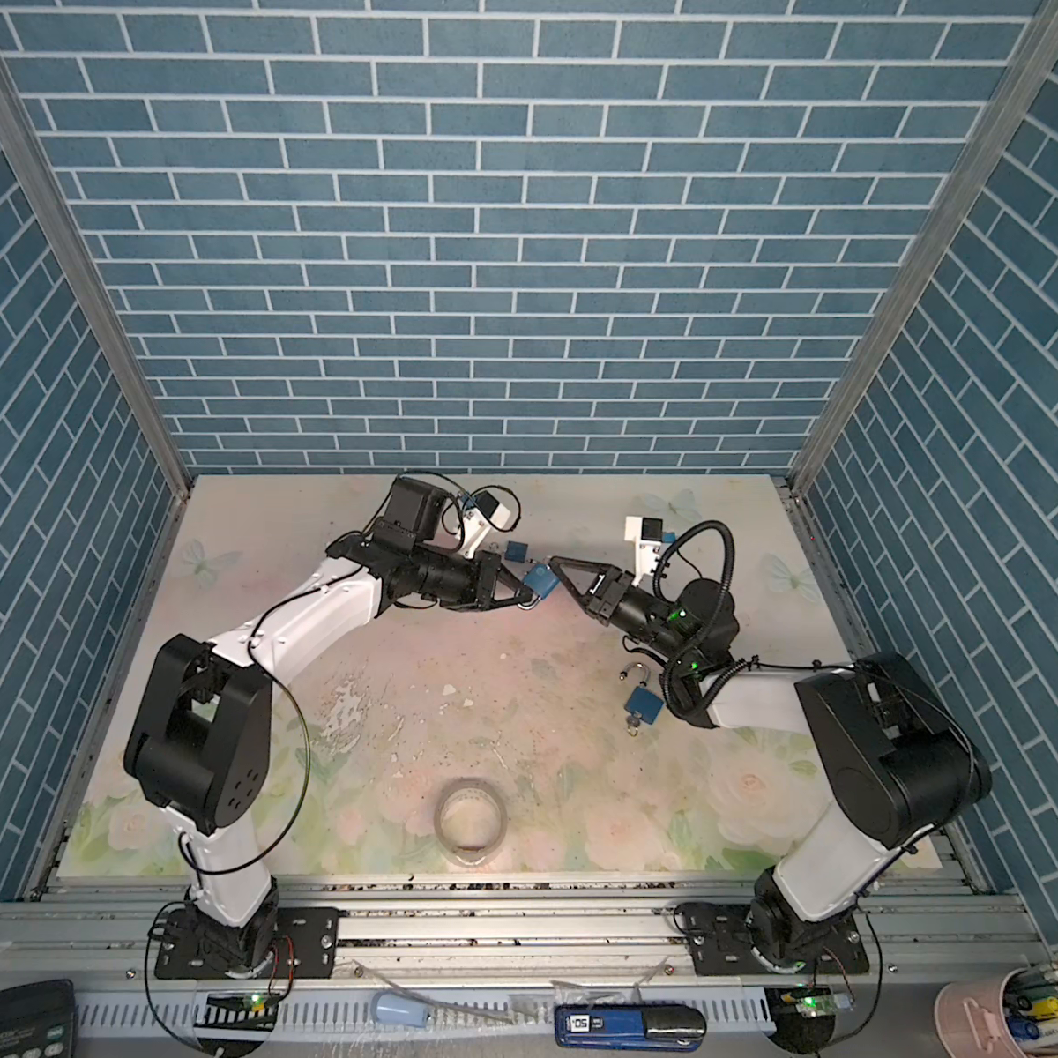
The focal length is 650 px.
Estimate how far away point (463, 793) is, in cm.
84.5
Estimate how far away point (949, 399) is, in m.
0.893
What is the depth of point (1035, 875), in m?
0.766
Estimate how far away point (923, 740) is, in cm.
50.5
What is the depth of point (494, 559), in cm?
76.6
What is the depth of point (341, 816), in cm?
84.7
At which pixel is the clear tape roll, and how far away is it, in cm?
(471, 815), 84.8 cm
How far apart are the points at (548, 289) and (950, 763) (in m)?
0.768
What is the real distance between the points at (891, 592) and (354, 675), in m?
0.848
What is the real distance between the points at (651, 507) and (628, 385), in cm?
23.6
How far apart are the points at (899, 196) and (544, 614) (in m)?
0.766
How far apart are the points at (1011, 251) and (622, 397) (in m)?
0.530
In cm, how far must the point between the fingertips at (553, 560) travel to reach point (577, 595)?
6.0
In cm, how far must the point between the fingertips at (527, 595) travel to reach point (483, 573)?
10.5
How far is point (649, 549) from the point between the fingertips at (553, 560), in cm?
12.1
